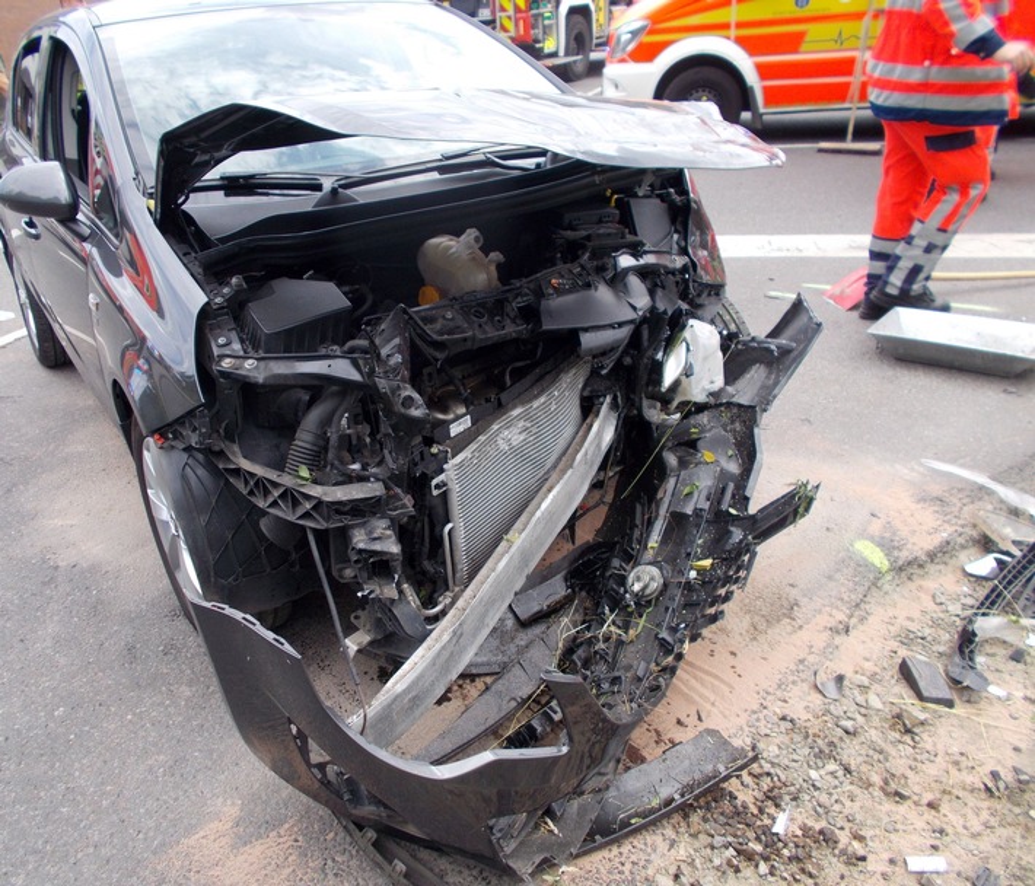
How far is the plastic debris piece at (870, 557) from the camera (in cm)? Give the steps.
Endpoints: (854, 541), (889, 570)
Actual size: about 16.1 cm
Apparent size = sqrt((889 - 854)^2 + (570 - 541)^2) = 45 px
Focal length: about 800 px
Depth = focal length * actual size / apparent size = 800 * 16.1 / 45 = 286.2 cm
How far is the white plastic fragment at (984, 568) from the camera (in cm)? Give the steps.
Endpoints: (968, 576), (1010, 557)
Actual size: about 16.0 cm
Apparent size = sqrt((1010 - 968)^2 + (576 - 557)^2) = 46 px
Depth = focal length * actual size / apparent size = 800 * 16.0 / 46 = 278.3 cm
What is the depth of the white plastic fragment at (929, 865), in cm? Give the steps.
Endpoints: (905, 864), (948, 864)
Actual size: about 9.9 cm
Apparent size = 948 - 905 = 43 px
Depth = focal length * actual size / apparent size = 800 * 9.9 / 43 = 184.2 cm
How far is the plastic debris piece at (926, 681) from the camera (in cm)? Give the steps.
Endpoints: (909, 655), (948, 708)
Actual size: about 19.1 cm
Apparent size = sqrt((948 - 909)^2 + (708 - 655)^2) = 66 px
Depth = focal length * actual size / apparent size = 800 * 19.1 / 66 = 231.5 cm
